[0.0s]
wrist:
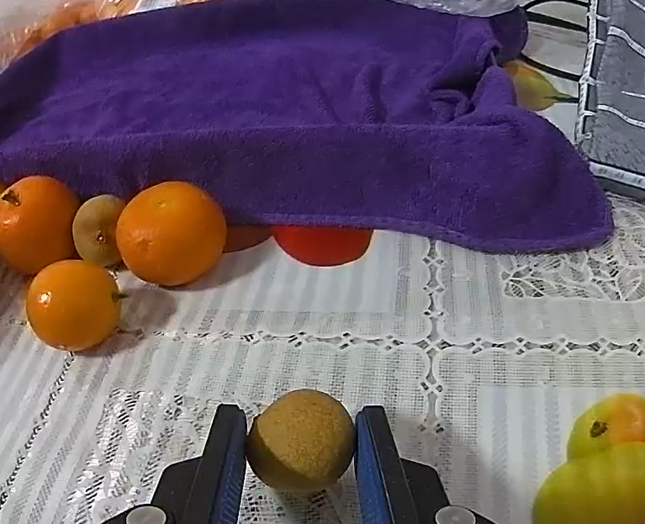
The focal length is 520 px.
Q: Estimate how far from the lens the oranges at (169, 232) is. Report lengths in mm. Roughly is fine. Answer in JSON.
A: {"result_mm": 171}
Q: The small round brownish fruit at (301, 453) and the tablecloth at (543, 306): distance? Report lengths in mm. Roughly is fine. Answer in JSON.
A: {"result_mm": 97}
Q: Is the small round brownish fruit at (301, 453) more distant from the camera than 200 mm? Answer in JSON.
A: {"result": false}
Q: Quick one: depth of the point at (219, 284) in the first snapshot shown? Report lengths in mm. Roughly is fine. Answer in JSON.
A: {"result_mm": 185}
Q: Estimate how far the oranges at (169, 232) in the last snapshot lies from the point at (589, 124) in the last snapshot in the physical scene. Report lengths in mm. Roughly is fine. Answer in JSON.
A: {"result_mm": 184}
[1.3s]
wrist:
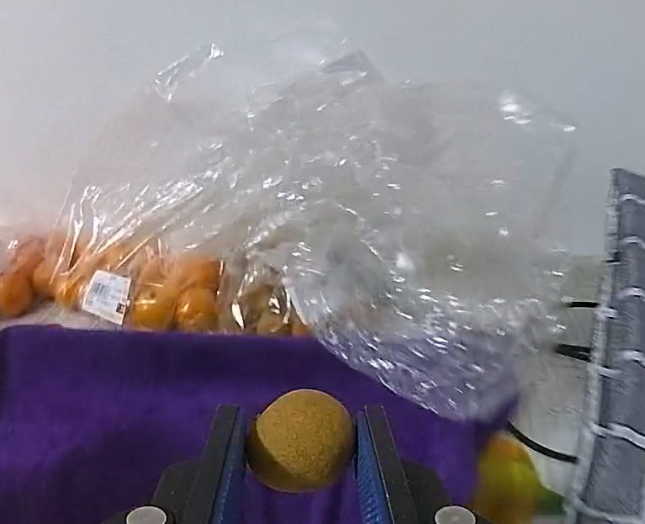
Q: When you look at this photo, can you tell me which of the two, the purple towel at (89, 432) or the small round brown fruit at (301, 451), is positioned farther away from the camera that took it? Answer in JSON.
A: {"result": "purple towel"}
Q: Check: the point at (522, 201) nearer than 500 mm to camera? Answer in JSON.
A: {"result": true}
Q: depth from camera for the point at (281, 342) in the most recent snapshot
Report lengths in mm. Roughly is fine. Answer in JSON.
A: {"result_mm": 307}
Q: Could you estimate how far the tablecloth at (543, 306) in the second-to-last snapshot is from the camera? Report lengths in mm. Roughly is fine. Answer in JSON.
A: {"result_mm": 160}
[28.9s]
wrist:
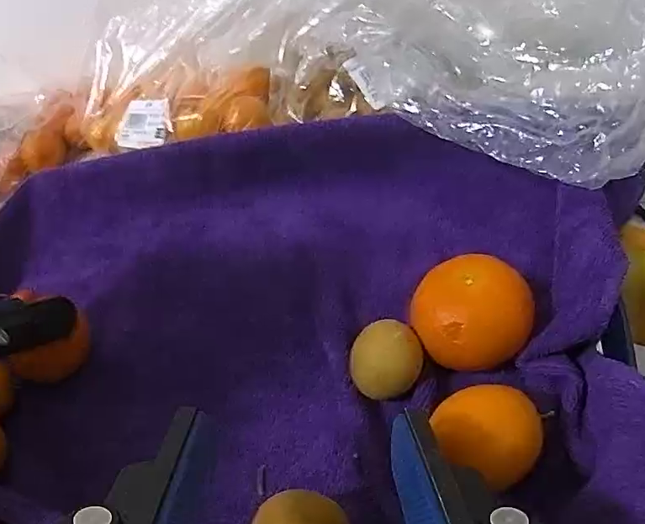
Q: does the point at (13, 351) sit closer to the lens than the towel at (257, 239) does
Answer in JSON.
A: {"result": true}
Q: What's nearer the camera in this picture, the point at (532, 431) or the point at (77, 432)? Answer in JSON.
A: {"result": "point at (532, 431)"}
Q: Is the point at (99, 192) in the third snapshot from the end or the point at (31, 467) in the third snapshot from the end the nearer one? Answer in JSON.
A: {"result": "point at (31, 467) in the third snapshot from the end"}
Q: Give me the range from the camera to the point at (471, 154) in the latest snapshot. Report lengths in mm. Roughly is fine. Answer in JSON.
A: {"result_mm": 213}
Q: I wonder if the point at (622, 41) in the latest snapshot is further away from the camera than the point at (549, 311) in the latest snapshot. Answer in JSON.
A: {"result": true}
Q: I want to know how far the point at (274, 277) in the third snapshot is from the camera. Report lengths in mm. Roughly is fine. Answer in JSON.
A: {"result_mm": 225}
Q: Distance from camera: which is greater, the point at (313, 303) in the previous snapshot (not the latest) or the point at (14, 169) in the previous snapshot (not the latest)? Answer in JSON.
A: {"result": "point at (14, 169) in the previous snapshot (not the latest)"}
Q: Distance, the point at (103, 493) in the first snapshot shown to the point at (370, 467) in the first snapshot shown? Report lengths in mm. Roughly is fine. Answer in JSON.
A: {"result_mm": 82}
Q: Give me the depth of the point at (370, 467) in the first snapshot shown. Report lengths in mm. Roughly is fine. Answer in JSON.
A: {"result_mm": 93}
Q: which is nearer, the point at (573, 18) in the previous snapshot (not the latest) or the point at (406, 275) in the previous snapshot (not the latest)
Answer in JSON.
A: {"result": "point at (406, 275) in the previous snapshot (not the latest)"}
